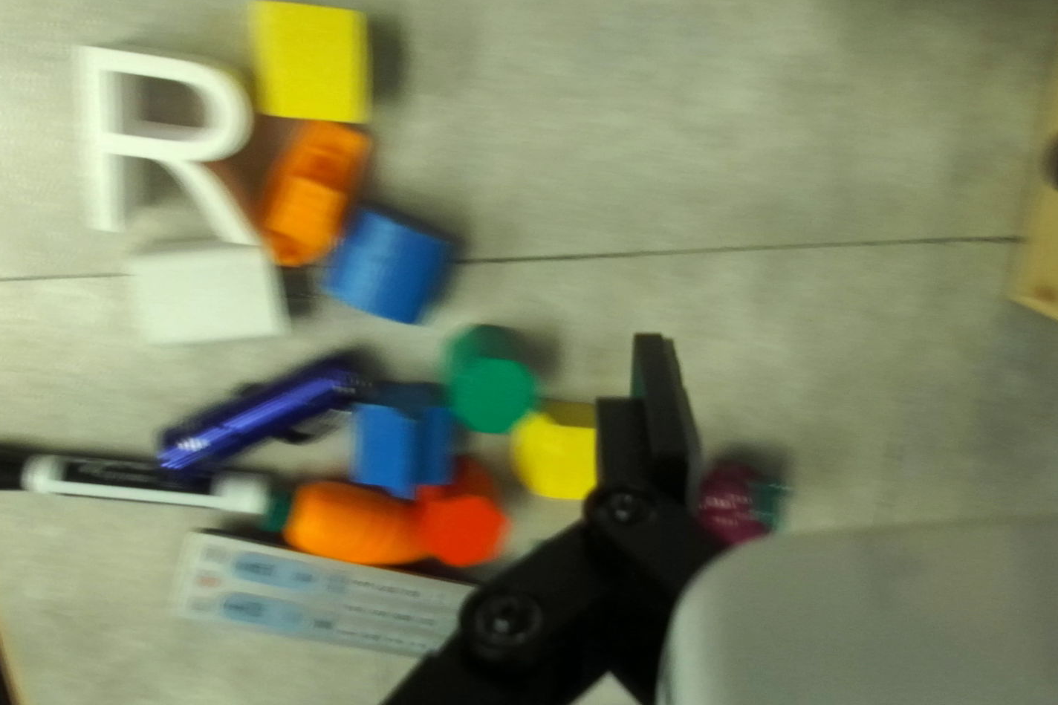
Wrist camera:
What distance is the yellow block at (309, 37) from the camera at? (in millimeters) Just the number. 285
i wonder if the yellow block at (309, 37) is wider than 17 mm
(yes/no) yes
